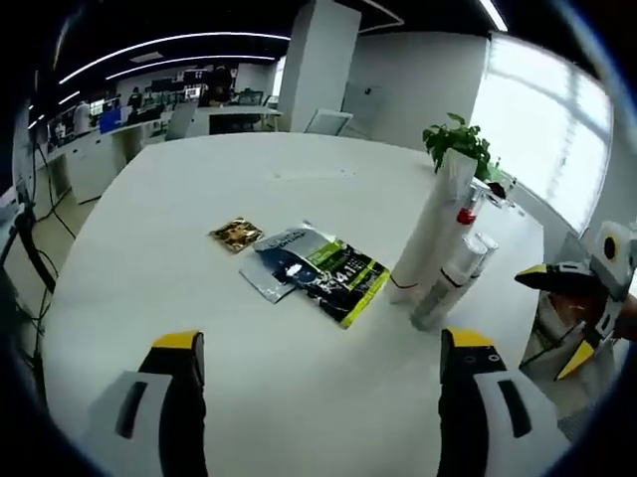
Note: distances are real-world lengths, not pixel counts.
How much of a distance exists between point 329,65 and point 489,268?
3.03 meters

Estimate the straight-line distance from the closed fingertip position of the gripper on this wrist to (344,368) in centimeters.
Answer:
9.2

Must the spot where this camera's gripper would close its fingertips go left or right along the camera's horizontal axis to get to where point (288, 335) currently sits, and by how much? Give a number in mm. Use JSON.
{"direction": "left", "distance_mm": 33}

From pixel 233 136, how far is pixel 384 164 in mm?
672

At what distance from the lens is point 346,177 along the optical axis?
0.57m

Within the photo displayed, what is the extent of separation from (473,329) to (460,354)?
0.760ft

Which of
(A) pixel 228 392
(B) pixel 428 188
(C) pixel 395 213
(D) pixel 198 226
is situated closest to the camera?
(A) pixel 228 392

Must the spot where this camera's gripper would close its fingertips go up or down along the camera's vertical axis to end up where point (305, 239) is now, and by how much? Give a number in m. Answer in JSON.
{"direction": "up", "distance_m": 0.048}

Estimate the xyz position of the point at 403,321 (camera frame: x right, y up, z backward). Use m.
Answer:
(0.096, -0.100, -0.227)

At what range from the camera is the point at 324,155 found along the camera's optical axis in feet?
2.37

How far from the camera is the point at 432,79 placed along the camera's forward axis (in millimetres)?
1883

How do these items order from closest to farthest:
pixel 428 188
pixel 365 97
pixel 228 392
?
pixel 228 392, pixel 428 188, pixel 365 97

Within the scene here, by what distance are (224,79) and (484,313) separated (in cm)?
420.8

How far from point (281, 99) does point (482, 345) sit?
332.4 cm

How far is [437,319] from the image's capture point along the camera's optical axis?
0.766 ft

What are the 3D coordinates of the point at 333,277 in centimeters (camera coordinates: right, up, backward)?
(1.3, -4.9, -26.1)

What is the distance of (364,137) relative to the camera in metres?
3.12

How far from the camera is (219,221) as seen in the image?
0.32 m

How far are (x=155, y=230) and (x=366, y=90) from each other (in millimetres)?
3622

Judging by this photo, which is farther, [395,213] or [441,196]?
[395,213]

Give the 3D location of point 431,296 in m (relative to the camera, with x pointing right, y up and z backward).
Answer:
(0.114, -0.062, -0.196)

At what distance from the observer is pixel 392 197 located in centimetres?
52.3

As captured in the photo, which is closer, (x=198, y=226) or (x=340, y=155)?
(x=198, y=226)

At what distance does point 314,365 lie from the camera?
0.17 m

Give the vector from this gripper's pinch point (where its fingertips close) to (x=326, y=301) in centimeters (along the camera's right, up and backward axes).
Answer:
(0.6, -2.1, -10.7)

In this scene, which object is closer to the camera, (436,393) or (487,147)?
(436,393)

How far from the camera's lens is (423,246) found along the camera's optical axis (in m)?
0.19
